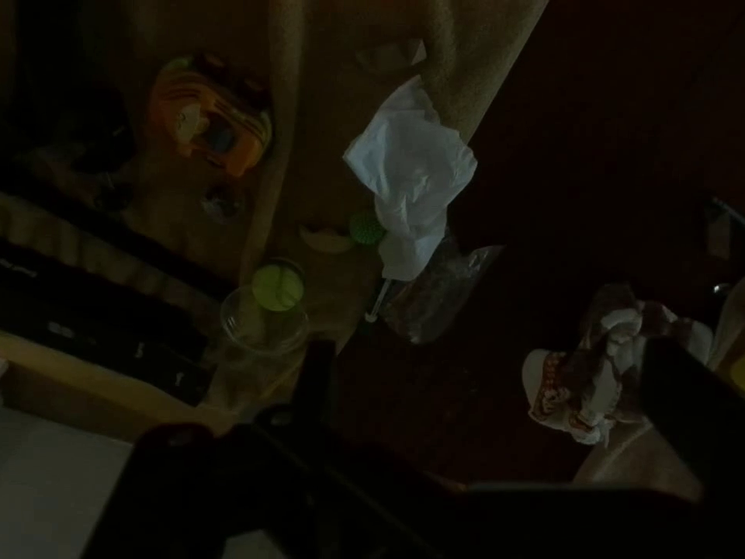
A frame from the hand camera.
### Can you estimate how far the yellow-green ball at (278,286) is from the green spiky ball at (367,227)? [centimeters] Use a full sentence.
Measured in 3D, the distance from the green spiky ball at (367,227) to the yellow-green ball at (278,286) is 12 centimeters.

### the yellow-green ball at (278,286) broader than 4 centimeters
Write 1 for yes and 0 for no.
1

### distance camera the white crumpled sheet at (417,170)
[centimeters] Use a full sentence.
The white crumpled sheet at (417,170) has a depth from the camera of 57 centimeters.

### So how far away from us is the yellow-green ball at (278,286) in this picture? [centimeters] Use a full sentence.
Seen from the camera, the yellow-green ball at (278,286) lies at a depth of 65 centimeters.

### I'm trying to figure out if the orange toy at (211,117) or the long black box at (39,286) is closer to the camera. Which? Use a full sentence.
Of the orange toy at (211,117) and the long black box at (39,286), the shallower in depth is the orange toy.

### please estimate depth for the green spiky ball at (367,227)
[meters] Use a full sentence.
The distance between the lens and the green spiky ball at (367,227) is 0.63 meters.

